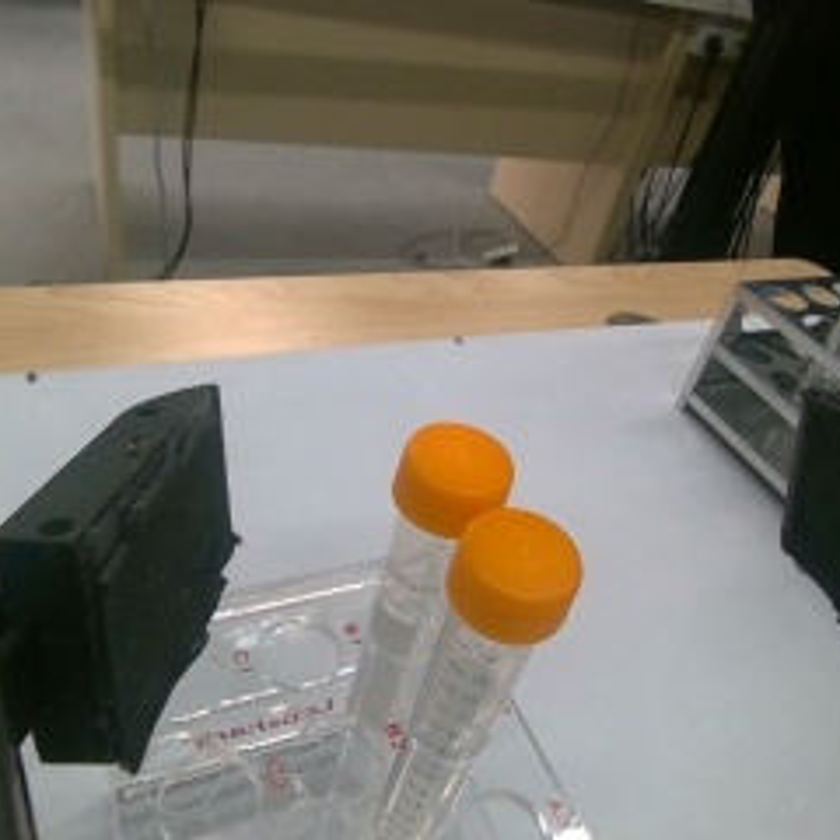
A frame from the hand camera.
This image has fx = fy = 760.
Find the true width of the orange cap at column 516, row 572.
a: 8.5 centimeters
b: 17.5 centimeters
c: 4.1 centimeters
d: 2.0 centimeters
d: 2.0 centimeters
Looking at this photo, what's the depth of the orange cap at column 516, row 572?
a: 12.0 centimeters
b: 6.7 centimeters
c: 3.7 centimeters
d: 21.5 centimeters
a: 12.0 centimeters
